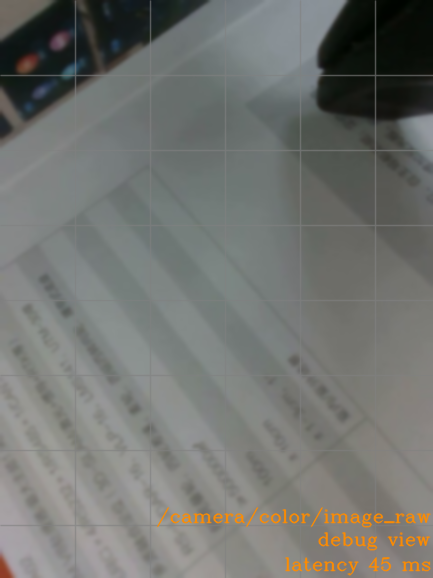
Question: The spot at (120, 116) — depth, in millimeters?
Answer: Around 148 mm

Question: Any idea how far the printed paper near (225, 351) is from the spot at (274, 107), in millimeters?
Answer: Around 64 mm

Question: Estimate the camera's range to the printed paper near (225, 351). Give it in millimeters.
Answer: Around 123 mm

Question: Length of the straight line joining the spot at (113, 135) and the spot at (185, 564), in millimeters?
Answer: Around 105 mm

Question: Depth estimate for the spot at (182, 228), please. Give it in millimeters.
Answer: Around 135 mm

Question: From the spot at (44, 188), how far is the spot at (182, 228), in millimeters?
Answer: Around 40 mm

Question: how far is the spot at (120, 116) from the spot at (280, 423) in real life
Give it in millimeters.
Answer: Around 91 mm

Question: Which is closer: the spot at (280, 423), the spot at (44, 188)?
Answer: The spot at (280, 423)

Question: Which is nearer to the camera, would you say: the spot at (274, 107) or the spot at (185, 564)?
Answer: The spot at (185, 564)

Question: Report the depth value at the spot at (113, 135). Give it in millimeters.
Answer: Around 147 mm

